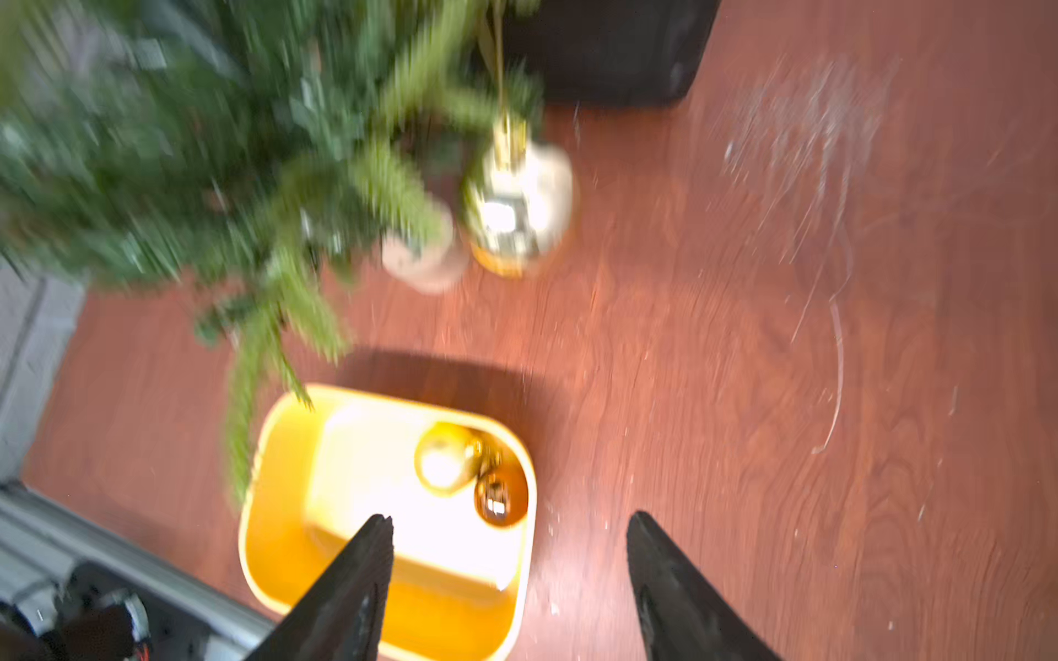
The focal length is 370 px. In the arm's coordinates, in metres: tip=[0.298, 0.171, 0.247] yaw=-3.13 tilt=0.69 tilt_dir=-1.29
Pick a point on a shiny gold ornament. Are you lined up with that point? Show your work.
Shiny gold ornament: at (449, 450)
Going straight down, the gripper lands at: (571, 443)
Error right in the picture ≈ -0.093 m
Error up in the picture ≈ -0.004 m
Picture right, in the arm's axes = (cos(yaw), sin(yaw)) = (cos(-3.13), sin(-3.13)) = (-1.000, -0.012)
Picture up, in the arm's axes = (-sin(yaw), cos(yaw)) = (0.012, -1.000)
Move = error right × picture right + error up × picture up = -0.093 × (-1.000, -0.012) + (-0.004) × (0.012, -1.000) = (0.093, 0.005) m
New position = tip + move = (0.298, 0.171) + (0.093, 0.005) = (0.391, 0.176) m
Length of the move = √(0.093² + 0.005²) = 0.093 m
Lined up (within 0.02 m)? 0.093 ≥ 0.02, so no
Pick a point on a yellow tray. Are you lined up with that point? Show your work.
Yellow tray: at (336, 455)
Going straight down, the gripper lands at: (571, 443)
Error right in the picture ≈ -0.231 m
Error up in the picture ≈ -0.018 m
Picture right, in the arm's axes = (cos(yaw), sin(yaw)) = (cos(-3.13), sin(-3.13)) = (-1.000, -0.012)
Picture up, in the arm's axes = (-sin(yaw), cos(yaw)) = (0.012, -1.000)
Move = error right × picture right + error up × picture up = -0.231 × (-1.000, -0.012) + (-0.018) × (0.012, -1.000) = (0.231, 0.021) m
New position = tip + move = (0.298, 0.171) + (0.231, 0.021) = (0.529, 0.192) m
Length of the move = √(0.231² + 0.021²) = 0.232 m
Lined up (within 0.02 m)? 0.232 ≥ 0.02, so no
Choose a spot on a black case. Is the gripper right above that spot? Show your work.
Black case: at (611, 51)
Going straight down, the gripper lands at: (571, 443)
Error right in the picture ≈ 0.044 m
Error up in the picture ≈ 0.290 m
Picture right, in the arm's axes = (cos(yaw), sin(yaw)) = (cos(-3.13), sin(-3.13)) = (-1.000, -0.012)
Picture up, in the arm's axes = (-sin(yaw), cos(yaw)) = (0.012, -1.000)
Move = error right × picture right + error up × picture up = 0.044 × (-1.000, -0.012) + 0.290 × (0.012, -1.000) = (-0.041, -0.291) m
New position = tip + move = (0.298, 0.171) + (-0.041, -0.291) = (0.257, -0.120) m
Length of the move = √((-0.041)² + (-0.291)²) = 0.294 m
Lined up (within 0.02 m)? 0.294 ≥ 0.02, so no
